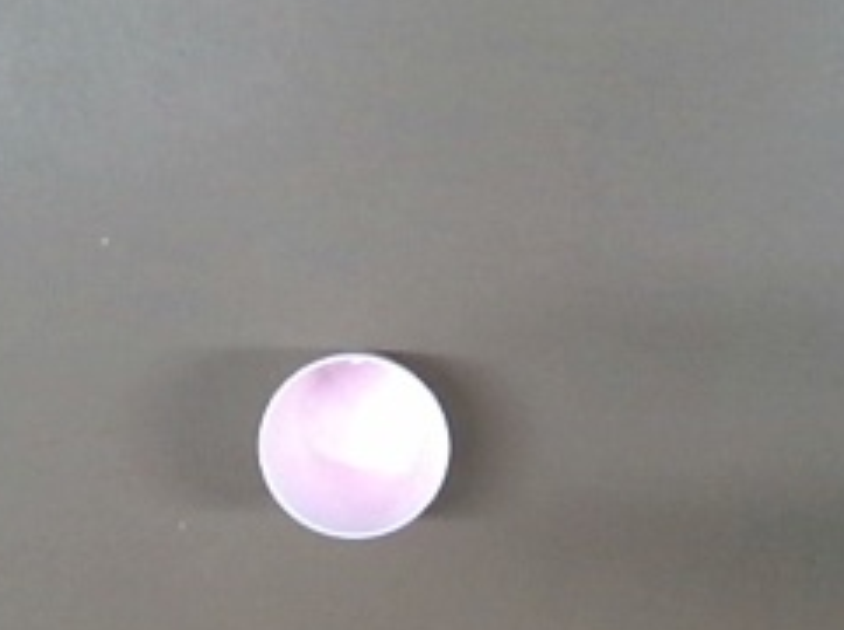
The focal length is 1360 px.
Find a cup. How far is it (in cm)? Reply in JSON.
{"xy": [355, 449], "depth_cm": 63.2}
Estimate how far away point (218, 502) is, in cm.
64.3
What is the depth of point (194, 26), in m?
0.606
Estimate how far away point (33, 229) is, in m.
0.623
